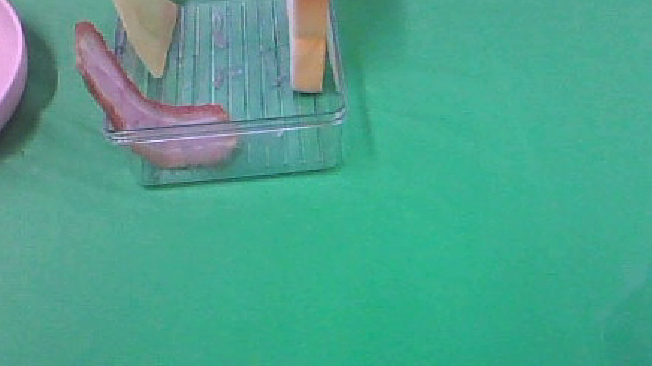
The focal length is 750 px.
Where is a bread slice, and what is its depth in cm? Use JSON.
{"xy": [304, 72], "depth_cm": 46.4}
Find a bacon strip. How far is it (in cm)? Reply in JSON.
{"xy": [127, 109], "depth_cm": 41.8}
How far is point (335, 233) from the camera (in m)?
0.416
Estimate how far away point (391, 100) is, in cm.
47.6
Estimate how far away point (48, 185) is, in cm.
44.2
